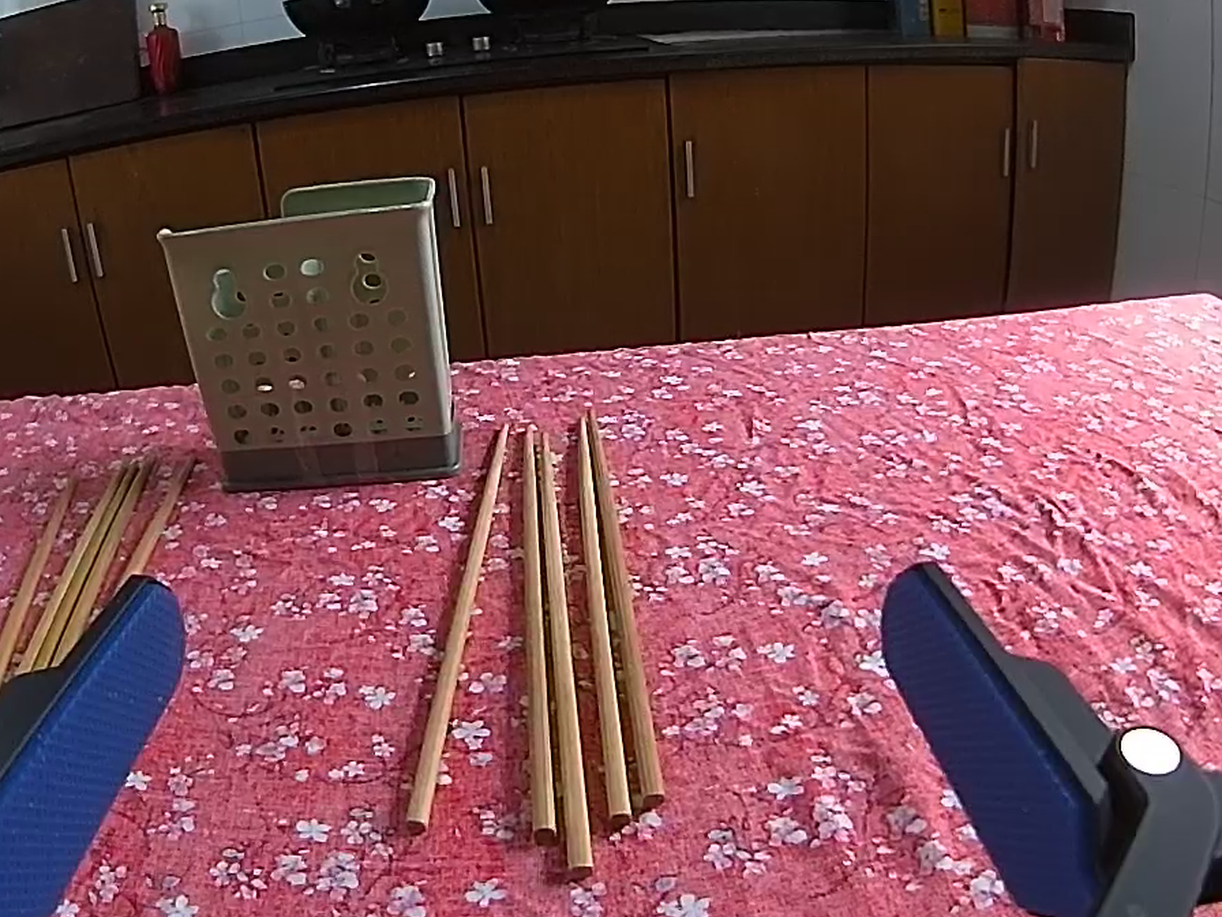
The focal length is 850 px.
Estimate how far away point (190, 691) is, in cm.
28.1
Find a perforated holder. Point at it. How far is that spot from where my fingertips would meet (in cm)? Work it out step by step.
Where the fingertips would meet: pixel (541, 570), depth ≈ 12.9 cm
Perforated holder: pixel (313, 315), depth ≈ 38.8 cm
Forward = object depth − fingertip depth = 38.8 − 12.9 = 25.9 cm
Right of the fingertips ≈ -10.5 cm
Down from the fingertips ≈ -4.7 cm
Straight-line distance = √(forward² + right² + down²) = √(25.9² + (-10.5)² + (-4.7)²) = 28.3 cm
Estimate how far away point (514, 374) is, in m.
0.535
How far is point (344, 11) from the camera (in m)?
1.511
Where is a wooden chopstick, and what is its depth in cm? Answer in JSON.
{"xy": [479, 543], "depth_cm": 35.7}
